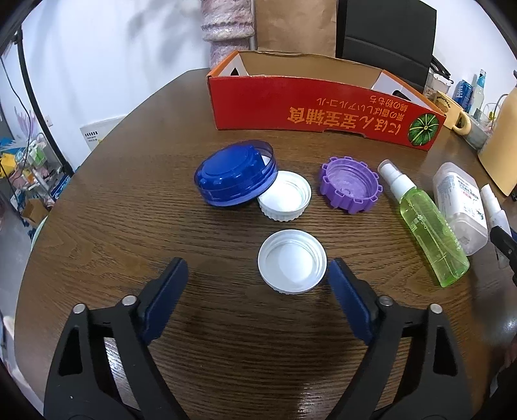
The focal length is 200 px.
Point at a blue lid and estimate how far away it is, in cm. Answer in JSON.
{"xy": [241, 171], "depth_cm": 13.7}
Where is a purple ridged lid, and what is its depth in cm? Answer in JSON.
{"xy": [352, 188], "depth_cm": 15.5}
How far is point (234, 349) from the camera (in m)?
0.093
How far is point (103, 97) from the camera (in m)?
0.570
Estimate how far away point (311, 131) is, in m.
0.224
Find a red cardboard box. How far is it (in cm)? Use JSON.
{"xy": [257, 89], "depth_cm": 18.3}
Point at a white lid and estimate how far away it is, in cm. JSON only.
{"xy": [291, 257], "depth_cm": 11.3}
